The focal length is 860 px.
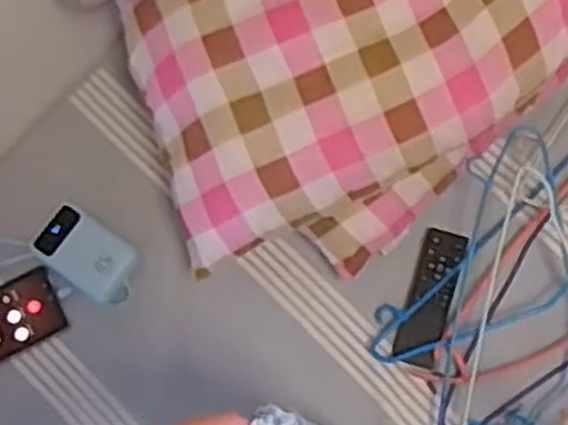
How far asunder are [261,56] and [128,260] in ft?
0.825

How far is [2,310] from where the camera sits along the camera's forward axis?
2.887 ft

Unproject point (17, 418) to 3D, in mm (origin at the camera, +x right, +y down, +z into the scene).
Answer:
(-271, 210, 870)

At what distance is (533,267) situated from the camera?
86.4 cm

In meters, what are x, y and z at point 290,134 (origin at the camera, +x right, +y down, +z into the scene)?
(0.006, -0.067, 0.751)

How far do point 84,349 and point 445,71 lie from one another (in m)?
0.448

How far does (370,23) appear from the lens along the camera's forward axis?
29.74 inches

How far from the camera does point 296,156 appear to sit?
755 mm

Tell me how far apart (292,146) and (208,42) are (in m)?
0.117

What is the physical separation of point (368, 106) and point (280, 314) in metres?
0.243

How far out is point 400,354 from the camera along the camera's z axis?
0.845 m

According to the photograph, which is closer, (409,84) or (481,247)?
(409,84)

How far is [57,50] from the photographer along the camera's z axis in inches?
34.93

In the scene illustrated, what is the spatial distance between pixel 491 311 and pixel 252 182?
0.278 metres

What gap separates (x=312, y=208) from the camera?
2.538 ft

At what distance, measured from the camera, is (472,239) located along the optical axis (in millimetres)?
851

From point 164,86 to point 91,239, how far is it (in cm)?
18.3

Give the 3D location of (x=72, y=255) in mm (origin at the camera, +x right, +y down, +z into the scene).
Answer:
(-214, 43, 876)

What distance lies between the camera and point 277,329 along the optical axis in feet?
2.855

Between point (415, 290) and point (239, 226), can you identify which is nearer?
point (239, 226)

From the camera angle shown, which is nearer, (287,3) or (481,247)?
(287,3)
